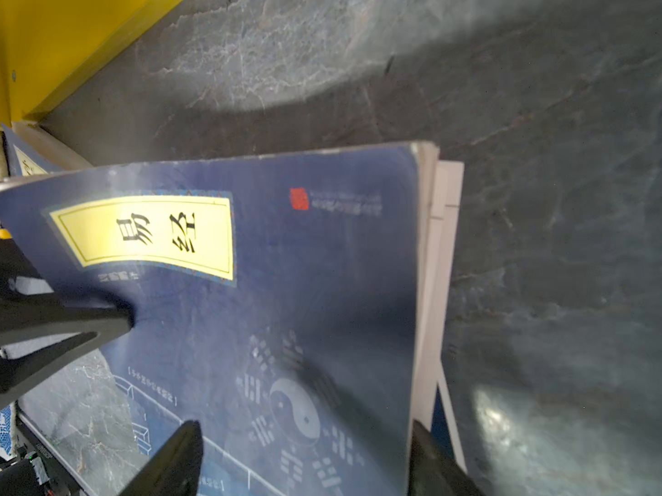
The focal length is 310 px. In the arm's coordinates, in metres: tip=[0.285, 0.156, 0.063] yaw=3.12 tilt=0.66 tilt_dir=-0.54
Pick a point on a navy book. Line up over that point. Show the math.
Navy book: at (275, 264)
Going straight down, the gripper lands at: (316, 416)
Error right in the image ≈ -0.017 m
Error up in the image ≈ 0.048 m
Image right, in the arm's axes = (cos(yaw), sin(yaw)) = (cos(3.12), sin(3.12)) = (-1.000, 0.022)
Image up, in the arm's axes = (-sin(yaw), cos(yaw)) = (-0.022, -1.000)
Move = error right · image right + error up · image up = -0.017 · (-1.000, 0.022) + 0.048 · (-0.022, -1.000) = (0.016, -0.048) m
Goal = tip + move = (0.285, 0.156) + (0.016, -0.048) = (0.301, 0.108) m
Length of the move = √(0.016² + (-0.048)²) = 0.051 m
Already lined up (within 0.02 m)? 0.051 ≥ 0.02, so no
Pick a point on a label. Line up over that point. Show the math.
Label: at (174, 230)
Going straight down, the gripper lands at: (316, 416)
Error right in the image ≈ -0.073 m
Error up in the image ≈ 0.056 m
Image right, in the arm's axes = (cos(yaw), sin(yaw)) = (cos(3.12), sin(3.12)) = (-1.000, 0.022)
Image up, in the arm's axes = (-sin(yaw), cos(yaw)) = (-0.022, -1.000)
Move = error right · image right + error up · image up = -0.073 · (-1.000, 0.022) + 0.056 · (-0.022, -1.000) = (0.072, -0.058) m
Goal = tip + move = (0.285, 0.156) + (0.072, -0.058) = (0.357, 0.098) m
Length of the move = √(0.072² + (-0.058)²) = 0.092 m
Already lined up (within 0.02 m)? 0.092 ≥ 0.02, so no
